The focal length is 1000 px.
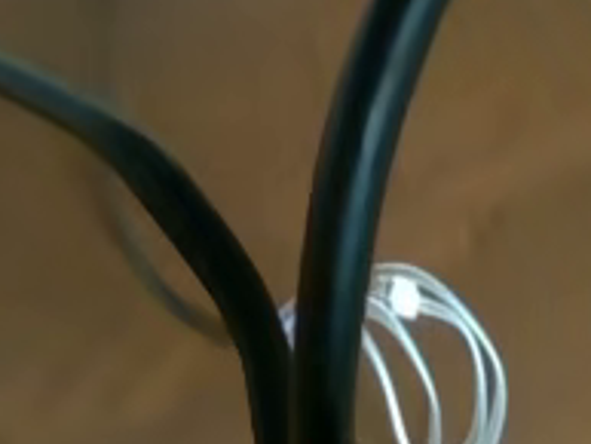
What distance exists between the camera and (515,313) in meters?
0.516

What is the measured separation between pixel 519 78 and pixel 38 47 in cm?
27.0

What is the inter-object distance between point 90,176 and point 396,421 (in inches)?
7.35

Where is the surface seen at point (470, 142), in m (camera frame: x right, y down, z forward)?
(0.096, -0.044, 0.550)

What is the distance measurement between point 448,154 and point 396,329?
0.109 metres

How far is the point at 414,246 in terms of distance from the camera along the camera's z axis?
514mm

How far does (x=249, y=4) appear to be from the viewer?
541mm

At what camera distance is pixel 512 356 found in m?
0.506

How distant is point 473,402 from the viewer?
0.490 metres

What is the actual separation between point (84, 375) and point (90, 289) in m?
0.040

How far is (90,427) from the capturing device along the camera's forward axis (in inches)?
16.98

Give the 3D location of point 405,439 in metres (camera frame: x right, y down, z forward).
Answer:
(0.052, 0.103, 0.468)

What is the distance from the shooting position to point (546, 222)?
0.545 meters

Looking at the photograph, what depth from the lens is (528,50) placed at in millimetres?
588

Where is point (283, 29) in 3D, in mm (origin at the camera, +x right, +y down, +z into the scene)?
(-6, -104, 543)

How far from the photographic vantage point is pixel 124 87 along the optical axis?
499mm
